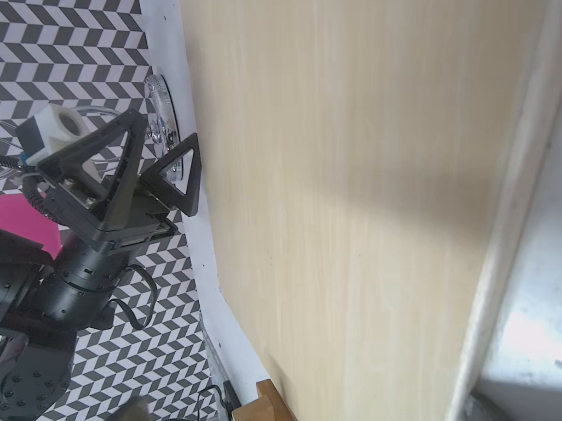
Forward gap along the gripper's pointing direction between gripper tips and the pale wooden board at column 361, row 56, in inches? 2.2 in
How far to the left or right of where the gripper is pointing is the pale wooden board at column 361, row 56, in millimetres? right: 27 mm
